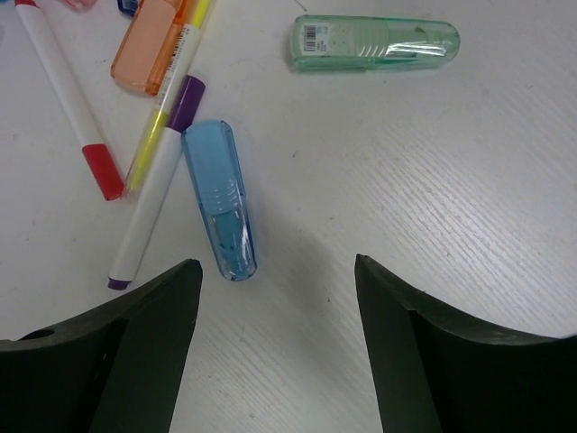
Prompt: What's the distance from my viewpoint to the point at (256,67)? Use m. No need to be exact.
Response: Roughly 0.19 m.

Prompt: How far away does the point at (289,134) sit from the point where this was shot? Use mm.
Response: Roughly 192 mm.

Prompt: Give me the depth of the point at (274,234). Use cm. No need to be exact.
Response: Roughly 19 cm.

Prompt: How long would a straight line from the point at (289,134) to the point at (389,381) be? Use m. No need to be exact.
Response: Roughly 0.13 m.

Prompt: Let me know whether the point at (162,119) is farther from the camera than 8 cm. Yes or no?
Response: Yes.

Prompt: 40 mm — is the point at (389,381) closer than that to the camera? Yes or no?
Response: No.

